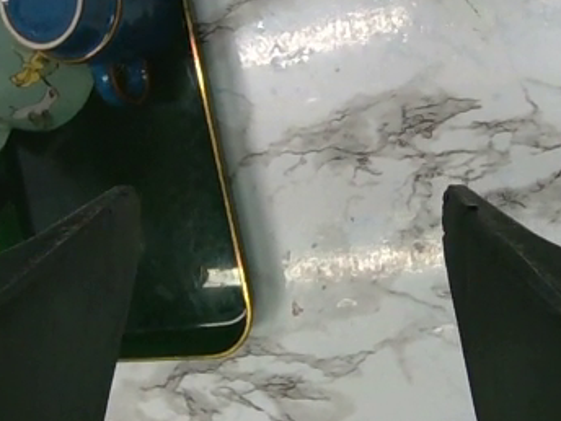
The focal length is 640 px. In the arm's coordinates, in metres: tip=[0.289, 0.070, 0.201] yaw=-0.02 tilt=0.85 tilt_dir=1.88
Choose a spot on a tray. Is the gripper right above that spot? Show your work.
Tray: at (157, 146)
Spot straight below the gripper: (433, 127)
Error right in the image ≈ -0.164 m
Error up in the image ≈ -0.014 m
Image right, in the arm's axes = (cos(yaw), sin(yaw)) = (cos(-0.02), sin(-0.02)) = (1.000, -0.020)
Image up, in the arm's axes = (-sin(yaw), cos(yaw)) = (0.020, 1.000)
Move = error right × image right + error up × image up = -0.164 × (1.000, -0.020) + (-0.014) × (0.020, 1.000) = (-0.164, -0.011) m
Goal = tip + move = (0.289, 0.070) + (-0.164, -0.011) = (0.125, 0.059) m
Distance to move = √((-0.164)² + (-0.011)²) = 0.164 m
Lined up (within 0.02 m)? 0.164 ≥ 0.02, so no
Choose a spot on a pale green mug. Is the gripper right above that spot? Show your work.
Pale green mug: at (2, 84)
Spot straight below the gripper: (433, 127)
Error right in the image ≈ -0.223 m
Error up in the image ≈ 0.025 m
Image right, in the arm's axes = (cos(yaw), sin(yaw)) = (cos(-0.02), sin(-0.02)) = (1.000, -0.020)
Image up, in the arm's axes = (-sin(yaw), cos(yaw)) = (0.020, 1.000)
Move = error right × image right + error up × image up = -0.223 × (1.000, -0.020) + 0.025 × (0.020, 1.000) = (-0.223, 0.029) m
Goal = tip + move = (0.289, 0.070) + (-0.223, 0.029) = (0.066, 0.099) m
Distance to move = √((-0.223)² + 0.029²) = 0.225 m
Lined up (within 0.02 m)? 0.225 ≥ 0.02, so no
